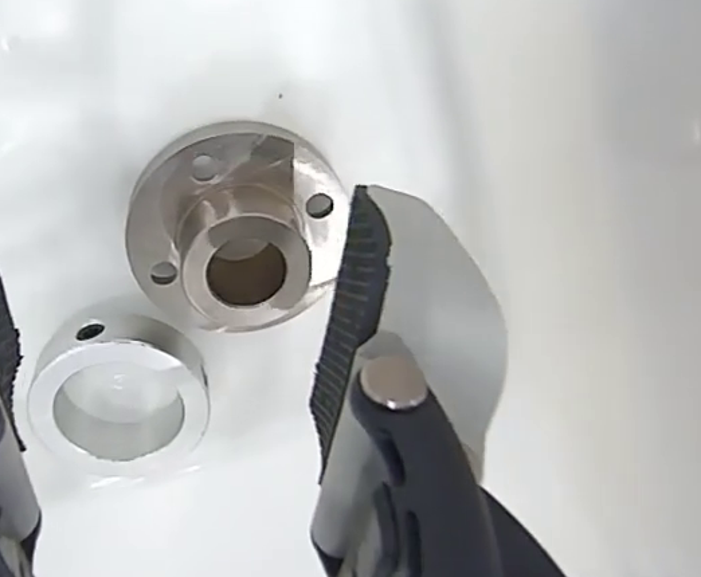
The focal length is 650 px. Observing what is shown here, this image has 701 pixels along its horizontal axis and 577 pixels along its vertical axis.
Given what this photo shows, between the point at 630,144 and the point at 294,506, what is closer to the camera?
the point at 630,144

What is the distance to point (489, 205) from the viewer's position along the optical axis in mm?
178

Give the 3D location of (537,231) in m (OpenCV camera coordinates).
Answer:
(0.048, -0.015, 0.185)

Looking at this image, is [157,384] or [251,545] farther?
[251,545]

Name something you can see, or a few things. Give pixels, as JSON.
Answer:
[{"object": "silver ring collar", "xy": [120, 397]}]

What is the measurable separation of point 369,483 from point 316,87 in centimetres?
9.7

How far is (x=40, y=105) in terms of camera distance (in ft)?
0.44

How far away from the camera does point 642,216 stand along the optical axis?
189mm

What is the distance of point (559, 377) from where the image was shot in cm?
21.8

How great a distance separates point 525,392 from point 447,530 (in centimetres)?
14.8

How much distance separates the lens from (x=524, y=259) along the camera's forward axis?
19.0cm

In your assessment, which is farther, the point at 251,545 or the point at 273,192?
the point at 251,545

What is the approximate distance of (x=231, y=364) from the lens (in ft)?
0.61

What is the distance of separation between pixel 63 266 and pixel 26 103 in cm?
4.4

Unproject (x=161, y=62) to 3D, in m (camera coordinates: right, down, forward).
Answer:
(-0.044, -0.051, 0.137)

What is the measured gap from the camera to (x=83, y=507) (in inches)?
8.02

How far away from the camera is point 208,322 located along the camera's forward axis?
0.534 feet
